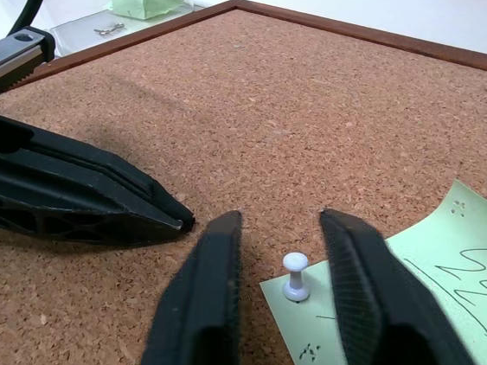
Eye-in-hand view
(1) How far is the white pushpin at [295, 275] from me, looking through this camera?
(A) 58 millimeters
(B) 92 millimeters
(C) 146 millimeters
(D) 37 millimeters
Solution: B
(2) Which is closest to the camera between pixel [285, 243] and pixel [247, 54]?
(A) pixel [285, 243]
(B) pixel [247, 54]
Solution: A
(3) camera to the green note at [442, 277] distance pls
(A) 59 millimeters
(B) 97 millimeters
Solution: B
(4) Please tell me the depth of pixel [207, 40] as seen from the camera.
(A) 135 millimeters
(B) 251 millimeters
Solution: B
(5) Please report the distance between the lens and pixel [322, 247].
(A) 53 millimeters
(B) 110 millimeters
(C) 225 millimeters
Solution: B
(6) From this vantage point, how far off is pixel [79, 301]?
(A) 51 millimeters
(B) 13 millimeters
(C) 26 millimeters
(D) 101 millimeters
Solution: D
